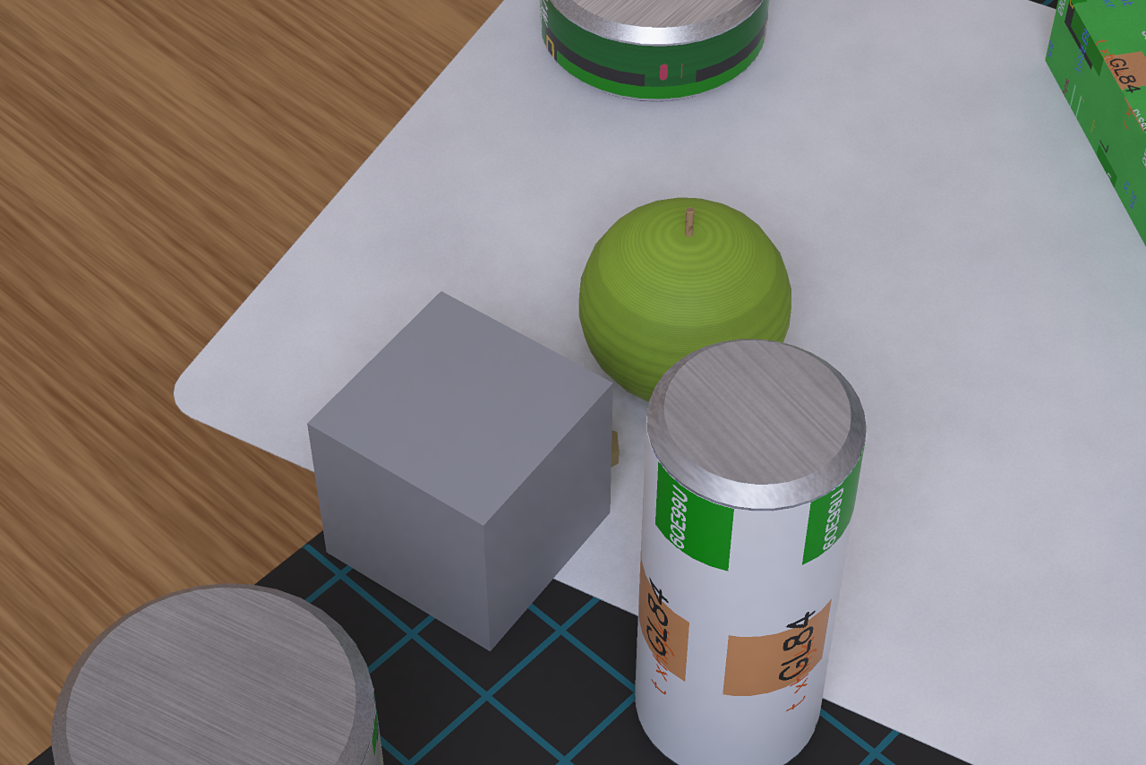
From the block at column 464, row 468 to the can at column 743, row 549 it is 10.9 centimeters.
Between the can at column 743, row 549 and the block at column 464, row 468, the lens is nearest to the can.
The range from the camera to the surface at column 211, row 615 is 50.4 centimeters.
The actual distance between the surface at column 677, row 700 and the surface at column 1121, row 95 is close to 29.1 centimeters.
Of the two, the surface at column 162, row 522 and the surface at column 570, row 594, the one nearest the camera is the surface at column 570, row 594.
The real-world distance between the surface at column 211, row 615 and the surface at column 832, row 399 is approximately 15.7 centimeters.
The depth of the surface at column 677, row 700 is 57.3 centimeters.
